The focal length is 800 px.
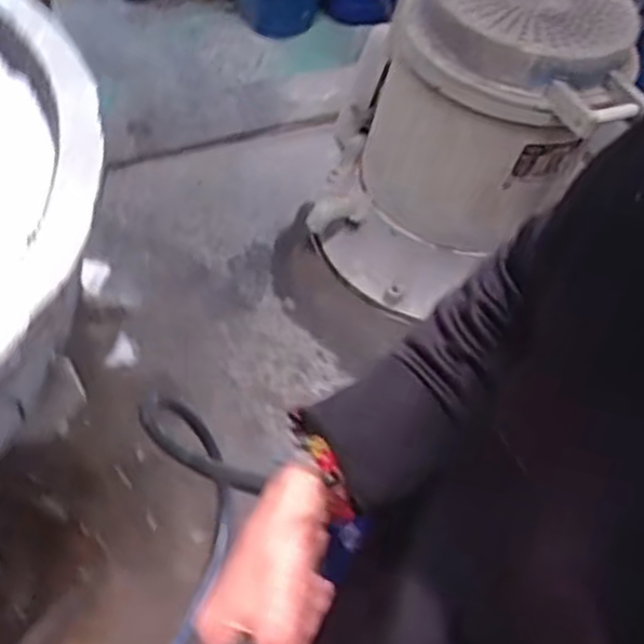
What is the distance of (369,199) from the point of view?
74.82 inches

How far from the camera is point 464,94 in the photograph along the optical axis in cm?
160.0

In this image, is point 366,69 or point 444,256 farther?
point 366,69

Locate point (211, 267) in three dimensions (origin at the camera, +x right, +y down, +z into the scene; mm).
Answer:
(-265, -130, 1879)

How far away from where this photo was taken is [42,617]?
1.32m

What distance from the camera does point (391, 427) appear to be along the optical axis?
440 millimetres

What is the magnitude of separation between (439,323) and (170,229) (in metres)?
1.71

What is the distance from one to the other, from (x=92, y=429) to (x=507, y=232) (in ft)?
3.22

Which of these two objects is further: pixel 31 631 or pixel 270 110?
pixel 270 110

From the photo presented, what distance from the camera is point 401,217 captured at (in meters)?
1.89

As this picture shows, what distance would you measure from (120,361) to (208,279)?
0.965 feet

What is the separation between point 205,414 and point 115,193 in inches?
27.14

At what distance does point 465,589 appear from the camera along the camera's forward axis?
0.34m

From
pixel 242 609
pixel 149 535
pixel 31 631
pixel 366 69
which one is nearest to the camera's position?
pixel 242 609

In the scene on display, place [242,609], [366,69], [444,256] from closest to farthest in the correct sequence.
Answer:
[242,609] < [444,256] < [366,69]

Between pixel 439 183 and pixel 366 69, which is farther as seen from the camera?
pixel 366 69

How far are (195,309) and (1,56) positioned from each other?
99.1 centimetres

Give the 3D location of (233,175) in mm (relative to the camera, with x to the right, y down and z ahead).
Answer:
(-246, -407, 2196)

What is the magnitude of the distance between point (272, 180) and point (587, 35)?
89.6 centimetres

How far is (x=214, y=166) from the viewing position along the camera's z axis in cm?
217.9

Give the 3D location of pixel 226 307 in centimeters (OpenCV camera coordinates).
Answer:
(-22.7, -3.5, 186.5)

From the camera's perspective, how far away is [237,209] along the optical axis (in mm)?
2227

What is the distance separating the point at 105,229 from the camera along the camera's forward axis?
6.505 ft
